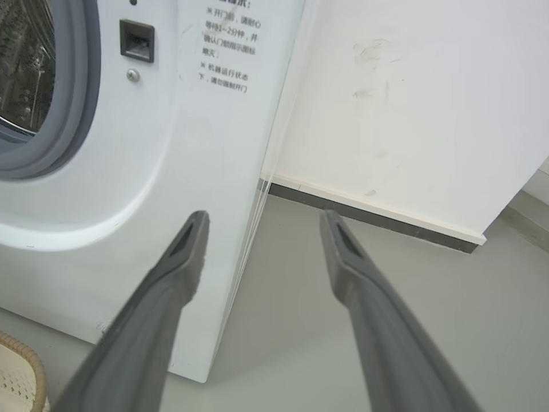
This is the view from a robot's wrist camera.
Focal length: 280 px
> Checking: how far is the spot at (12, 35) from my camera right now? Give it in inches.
18.4 in
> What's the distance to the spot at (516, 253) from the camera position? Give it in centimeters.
98.6 cm
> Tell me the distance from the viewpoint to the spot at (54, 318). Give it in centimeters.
39.8 cm
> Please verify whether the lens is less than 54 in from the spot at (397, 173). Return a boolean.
true
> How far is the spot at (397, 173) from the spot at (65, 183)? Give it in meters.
0.785 m
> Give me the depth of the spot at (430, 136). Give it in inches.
29.2 in
